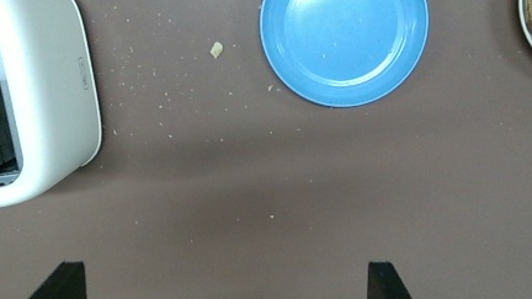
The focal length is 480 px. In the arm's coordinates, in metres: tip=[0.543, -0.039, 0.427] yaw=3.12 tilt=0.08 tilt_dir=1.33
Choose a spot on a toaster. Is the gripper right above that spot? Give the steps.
Toaster: at (46, 86)
Going straight down, the gripper lands at: (256, 85)
Offset right in the image ≈ -0.197 m
Offset up in the image ≈ 0.025 m
Image right, in the arm's axes = (cos(yaw), sin(yaw)) = (cos(3.12), sin(3.12)) = (-1.000, 0.022)
Image up, in the arm's axes = (-sin(yaw), cos(yaw)) = (-0.022, -1.000)
Move = offset right · image right + offset up · image up = -0.197 · (-1.000, 0.022) + 0.025 · (-0.022, -1.000) = (0.196, -0.029) m
New position = tip + move = (0.543, -0.039) + (0.196, -0.029) = (0.739, -0.068) m
Distance to move = √(0.196² + (-0.029)²) = 0.198 m
Lined up (within 0.02 m)? 0.198 ≥ 0.02, so no
